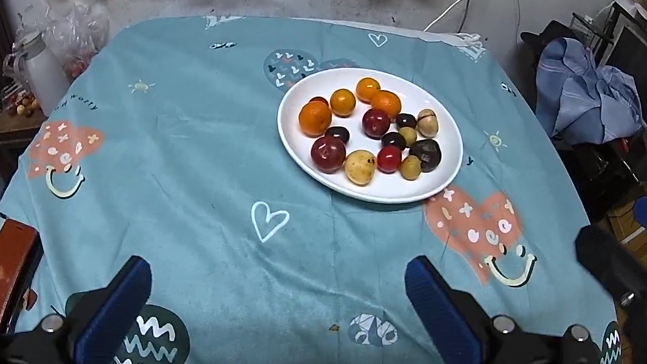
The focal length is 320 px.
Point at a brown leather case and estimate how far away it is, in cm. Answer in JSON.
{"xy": [11, 244], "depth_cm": 28.0}
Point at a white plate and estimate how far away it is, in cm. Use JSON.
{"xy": [389, 188], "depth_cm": 36.6}
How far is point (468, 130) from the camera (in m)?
0.427
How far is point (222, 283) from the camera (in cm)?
29.8
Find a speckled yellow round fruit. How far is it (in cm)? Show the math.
Pixel: (360, 165)
Endpoints: (360, 150), (360, 185)
Apparent size = 185 - 150 = 35 px
Actual size ≈ 4.1 cm
Depth = focal length · actual size / apparent size = 320 · 4.1 / 35 = 37.5 cm
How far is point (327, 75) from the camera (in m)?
0.474
